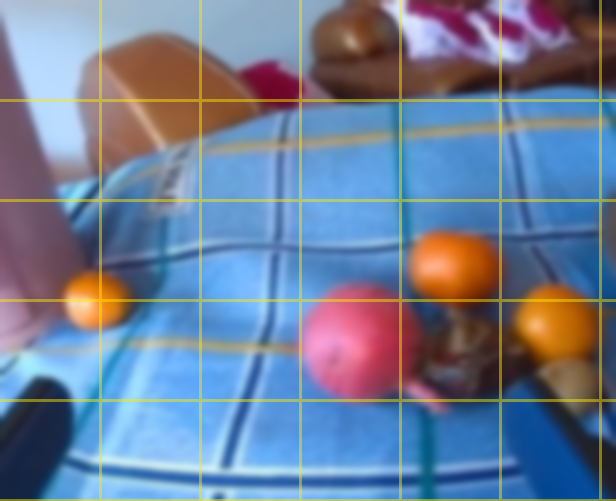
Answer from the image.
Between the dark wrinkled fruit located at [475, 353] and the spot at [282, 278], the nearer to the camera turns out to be the dark wrinkled fruit located at [475, 353].
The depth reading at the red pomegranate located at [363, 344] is twenty centimetres.
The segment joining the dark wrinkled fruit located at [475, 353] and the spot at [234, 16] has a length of two hundred forty-seven centimetres.
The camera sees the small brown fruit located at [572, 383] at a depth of eighteen centimetres.
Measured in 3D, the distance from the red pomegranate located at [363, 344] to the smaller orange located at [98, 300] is sixteen centimetres.
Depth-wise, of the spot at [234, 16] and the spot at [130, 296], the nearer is the spot at [130, 296].
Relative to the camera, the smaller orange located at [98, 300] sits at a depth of twenty-eight centimetres.
